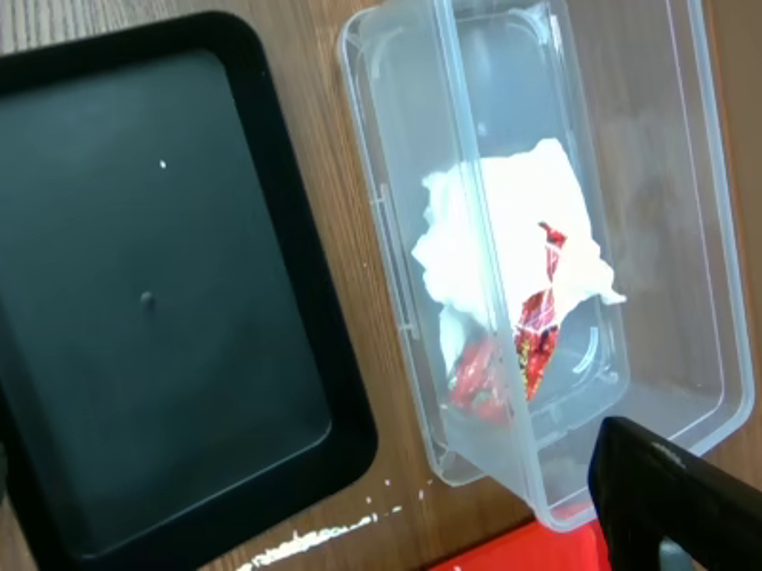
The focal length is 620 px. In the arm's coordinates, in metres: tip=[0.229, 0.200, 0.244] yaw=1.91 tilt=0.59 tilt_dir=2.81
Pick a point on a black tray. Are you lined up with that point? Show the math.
Black tray: pixel (86, 160)
Spot straight below the gripper: (106, 287)
Error right in the image ≈ -0.011 m
Error up in the image ≈ 0.067 m
Image right, in the arm's axes = (cos(yaw), sin(yaw)) = (cos(1.91), sin(1.91)) = (-0.333, 0.943)
Image up, in the arm's axes = (-sin(yaw), cos(yaw)) = (-0.943, -0.333)
Move = error right × image right + error up × image up = -0.011 × (-0.333, 0.943) + 0.067 × (-0.943, -0.333) = (-0.060, -0.033) m
New position = tip + move = (0.229, 0.200) + (-0.060, -0.033) = (0.169, 0.167) m
Distance to move = √((-0.060)² + (-0.033)²) = 0.068 m
Lined up (within 0.02 m)? 0.068 ≥ 0.02, so no
